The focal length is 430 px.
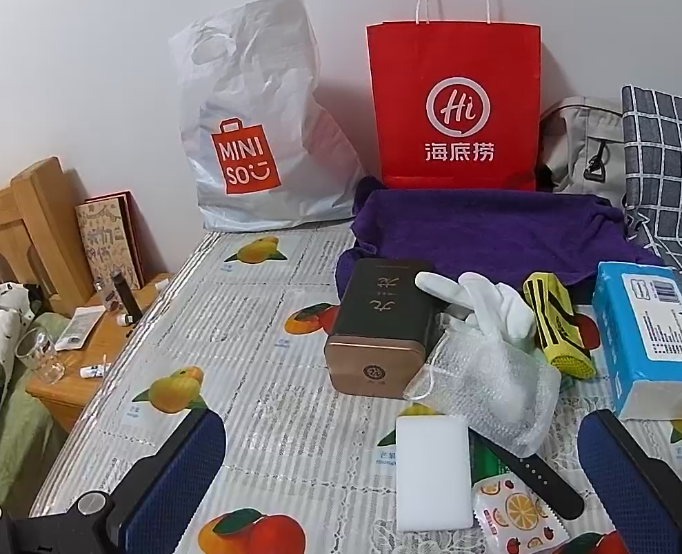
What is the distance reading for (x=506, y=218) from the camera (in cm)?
55.6

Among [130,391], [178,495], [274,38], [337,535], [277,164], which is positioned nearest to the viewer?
[178,495]

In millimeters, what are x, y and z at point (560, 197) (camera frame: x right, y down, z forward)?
(310, -117, 539)

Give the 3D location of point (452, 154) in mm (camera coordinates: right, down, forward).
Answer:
(152, -173, 559)

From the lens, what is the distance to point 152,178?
31.83 inches

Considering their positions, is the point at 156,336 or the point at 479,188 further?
the point at 479,188

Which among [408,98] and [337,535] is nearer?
[337,535]

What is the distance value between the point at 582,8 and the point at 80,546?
76.5cm

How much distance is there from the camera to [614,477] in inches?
2.95

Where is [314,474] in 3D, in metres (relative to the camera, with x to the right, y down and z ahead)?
(-0.024, 0.150, 0.300)

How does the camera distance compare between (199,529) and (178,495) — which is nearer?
(178,495)

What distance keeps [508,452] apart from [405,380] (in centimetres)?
10.7

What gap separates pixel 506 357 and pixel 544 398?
0.046m

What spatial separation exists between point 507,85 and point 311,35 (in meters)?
0.261

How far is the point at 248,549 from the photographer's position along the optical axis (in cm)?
25.5

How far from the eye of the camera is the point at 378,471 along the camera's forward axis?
295 mm

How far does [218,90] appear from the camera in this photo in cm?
47.6

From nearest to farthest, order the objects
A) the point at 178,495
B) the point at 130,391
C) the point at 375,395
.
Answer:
the point at 178,495, the point at 375,395, the point at 130,391

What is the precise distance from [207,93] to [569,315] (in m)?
0.492

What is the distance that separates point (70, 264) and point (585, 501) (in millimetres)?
1021

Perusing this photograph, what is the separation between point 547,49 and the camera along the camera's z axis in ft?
1.782

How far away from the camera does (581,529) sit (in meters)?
0.222

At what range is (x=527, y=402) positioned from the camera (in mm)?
279
